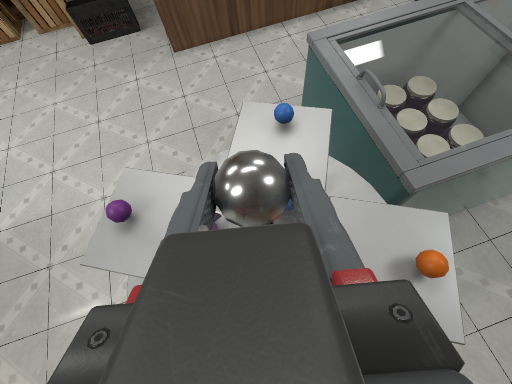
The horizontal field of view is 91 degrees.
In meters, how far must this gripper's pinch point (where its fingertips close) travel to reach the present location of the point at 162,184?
0.147

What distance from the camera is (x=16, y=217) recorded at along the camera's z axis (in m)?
1.623

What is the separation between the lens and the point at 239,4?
203.7cm

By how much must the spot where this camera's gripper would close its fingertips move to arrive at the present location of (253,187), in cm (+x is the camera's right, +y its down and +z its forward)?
(0.2, 1.3, -4.7)

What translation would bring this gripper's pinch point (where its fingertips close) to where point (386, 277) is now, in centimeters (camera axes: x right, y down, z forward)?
(11.7, 9.0, 5.2)

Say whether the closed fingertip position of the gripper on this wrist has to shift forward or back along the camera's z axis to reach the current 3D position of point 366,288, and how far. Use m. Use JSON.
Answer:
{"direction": "back", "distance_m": 0.107}

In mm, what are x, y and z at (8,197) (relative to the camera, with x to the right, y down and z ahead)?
(-1668, 37, 1692)

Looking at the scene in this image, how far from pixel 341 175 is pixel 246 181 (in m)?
0.293

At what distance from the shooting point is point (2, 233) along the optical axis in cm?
158.2

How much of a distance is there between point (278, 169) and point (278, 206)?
1.9 cm

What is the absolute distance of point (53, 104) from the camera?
2041 millimetres

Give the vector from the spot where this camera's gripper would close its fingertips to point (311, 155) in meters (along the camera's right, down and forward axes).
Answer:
(0.064, -0.025, 0.110)

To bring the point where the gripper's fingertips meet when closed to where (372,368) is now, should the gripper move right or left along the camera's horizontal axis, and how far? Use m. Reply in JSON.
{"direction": "right", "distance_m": 0.024}

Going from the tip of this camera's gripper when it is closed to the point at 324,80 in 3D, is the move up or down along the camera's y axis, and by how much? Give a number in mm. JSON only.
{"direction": "up", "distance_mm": 351}

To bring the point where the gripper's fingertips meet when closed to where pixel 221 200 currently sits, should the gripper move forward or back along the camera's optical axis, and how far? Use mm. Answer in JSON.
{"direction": "back", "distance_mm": 39}

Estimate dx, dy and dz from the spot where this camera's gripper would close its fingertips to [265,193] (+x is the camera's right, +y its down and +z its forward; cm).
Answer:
(0.8, 1.6, -4.5)

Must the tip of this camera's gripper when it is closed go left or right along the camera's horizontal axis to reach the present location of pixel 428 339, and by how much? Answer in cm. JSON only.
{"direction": "right", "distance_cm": 3.7}

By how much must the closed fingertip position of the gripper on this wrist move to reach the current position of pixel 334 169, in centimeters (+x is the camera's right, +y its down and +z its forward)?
(12.4, -1.9, 21.9)

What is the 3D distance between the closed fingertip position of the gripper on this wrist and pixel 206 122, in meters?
1.783

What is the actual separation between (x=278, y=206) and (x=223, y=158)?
11.62 inches
